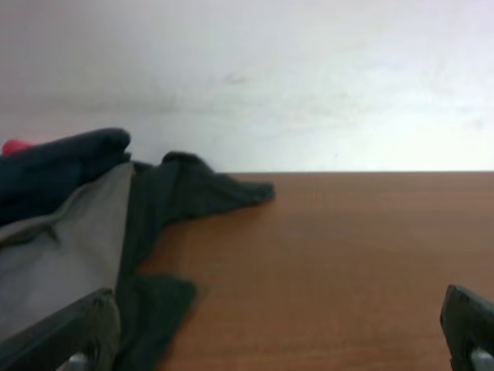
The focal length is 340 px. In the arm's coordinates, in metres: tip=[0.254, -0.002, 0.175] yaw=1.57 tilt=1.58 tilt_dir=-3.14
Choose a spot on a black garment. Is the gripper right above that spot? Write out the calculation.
Black garment: pixel (180, 192)
Going straight down, the gripper lands: below the picture
Offset right in the picture: about -0.138 m
Offset up in the picture: about 0.336 m
Picture right, in the arm's axes = (cos(yaw), sin(yaw)) = (cos(1.57), sin(1.57)) = (0.001, 1.000)
Picture up, in the arm's axes = (-sin(yaw), cos(yaw)) = (-1.000, 0.001)
Move = offset right * picture right + offset up * picture up = -0.138 * (0.001, 1.000) + 0.336 * (-1.000, 0.001) = (-0.336, -0.138) m
Goal = tip + move = (0.254, -0.002) + (-0.336, -0.138) = (-0.082, -0.140) m
Length of the move = sqrt((-0.336)^2 + (-0.138)^2) = 0.363 m
Lined up (within 0.02 m)? 0.363 >= 0.02, so no
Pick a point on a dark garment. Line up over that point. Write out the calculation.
Dark garment: pixel (10, 189)
Going straight down, the gripper lands: below the picture
Offset right in the picture: about -0.230 m
Offset up in the picture: about 0.179 m
Picture right, in the arm's axes = (cos(yaw), sin(yaw)) = (cos(1.57), sin(1.57)) = (0.001, 1.000)
Picture up, in the arm's axes = (-sin(yaw), cos(yaw)) = (-1.000, 0.001)
Move = offset right * picture right + offset up * picture up = -0.230 * (0.001, 1.000) + 0.179 * (-1.000, 0.001) = (-0.179, -0.230) m
Goal = tip + move = (0.254, -0.002) + (-0.179, -0.230) = (0.075, -0.232) m
Length of the move = sqrt((-0.179)^2 + (-0.230)^2) = 0.291 m
Lined up already (within 0.02 m)? 0.291 >= 0.02, so no
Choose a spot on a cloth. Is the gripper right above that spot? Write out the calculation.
Cloth: pixel (49, 256)
Going straight down, the gripper lands: below the picture
Offset right in the picture: about -0.185 m
Offset up in the picture: about 0.143 m
Picture right, in the arm's axes = (cos(yaw), sin(yaw)) = (cos(1.57), sin(1.57)) = (0.001, 1.000)
Picture up, in the arm's axes = (-sin(yaw), cos(yaw)) = (-1.000, 0.001)
Move = offset right * picture right + offset up * picture up = -0.185 * (0.001, 1.000) + 0.143 * (-1.000, 0.001) = (-0.143, -0.185) m
Goal = tip + move = (0.254, -0.002) + (-0.143, -0.185) = (0.111, -0.187) m
Length of the move = sqrt((-0.143)^2 + (-0.185)^2) = 0.234 m
Lined up (within 0.02 m)? 0.234 >= 0.02, so no
